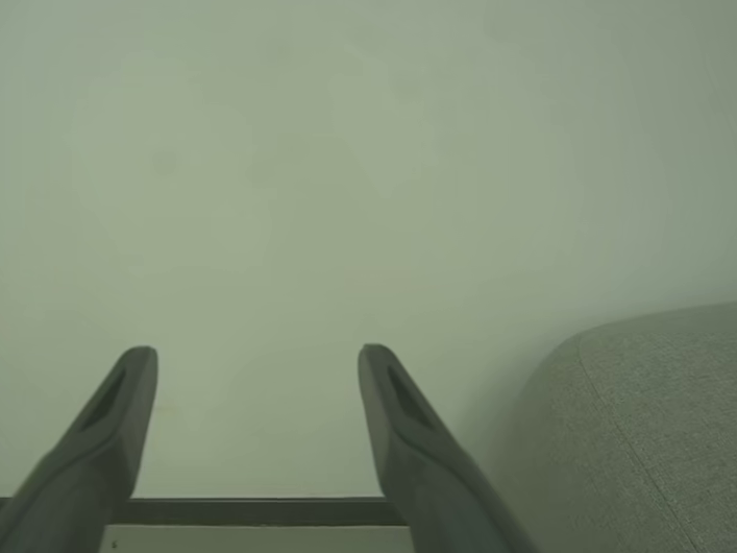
| estimated depth of the surface at [140, 42] | 42.6 cm |
| the surface at [180, 368] distance from lens | 55.5 cm |
| nearer the camera, the surface at [177, 493] or the surface at [464, 203] | the surface at [464, 203] |
| farther one between the surface at [93, 464] and the surface at [6, 152] | the surface at [6, 152] |
| measured distance the surface at [180, 368] to the surface at [118, 95] | 28.4 cm |
| viewer distance to the surface at [118, 95] | 44.1 cm |
| range the surface at [6, 152] to the surface at [464, 203] | 42.7 cm |
